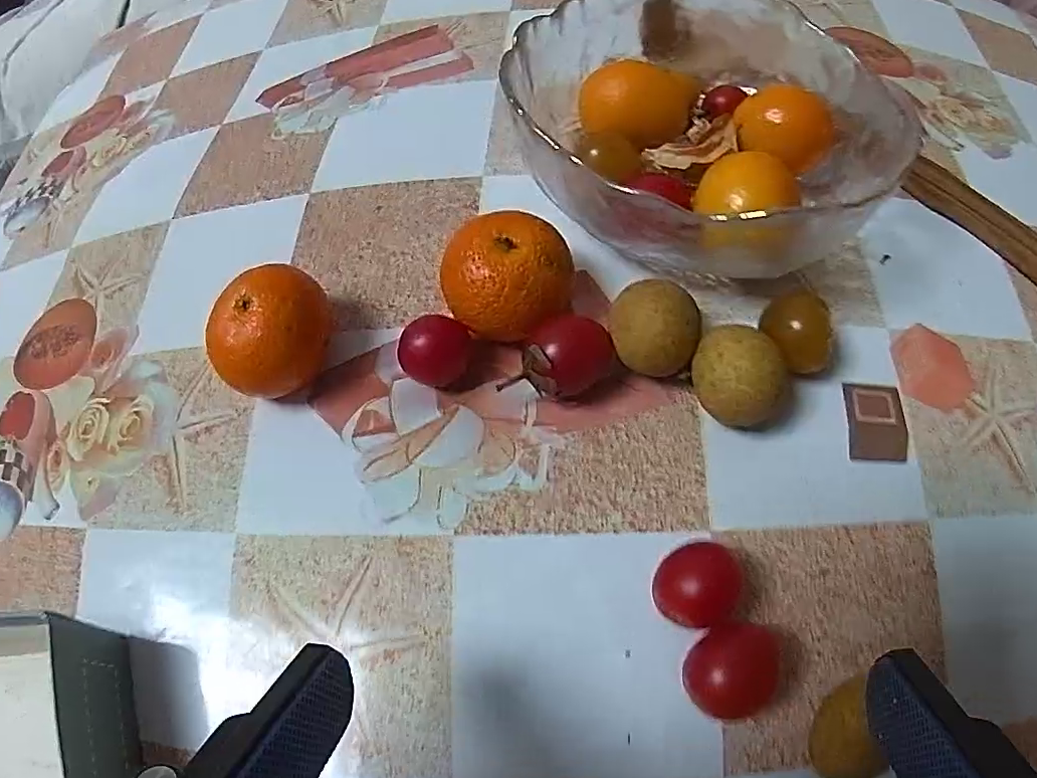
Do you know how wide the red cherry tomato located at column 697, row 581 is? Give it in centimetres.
2.0
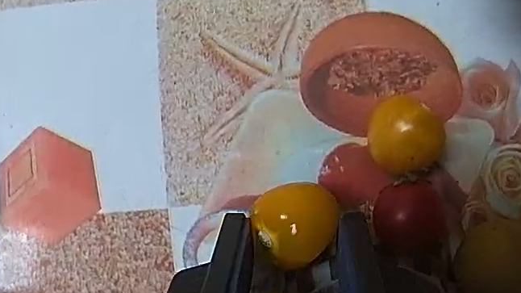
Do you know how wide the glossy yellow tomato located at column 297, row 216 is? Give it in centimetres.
2.1
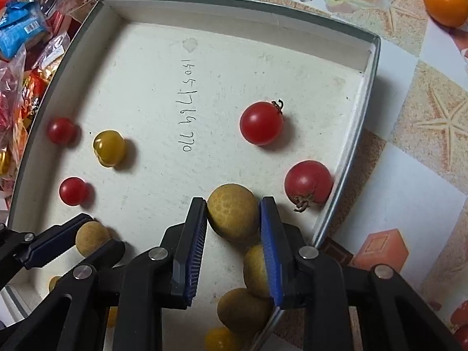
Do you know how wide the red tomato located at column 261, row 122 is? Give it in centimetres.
2.2
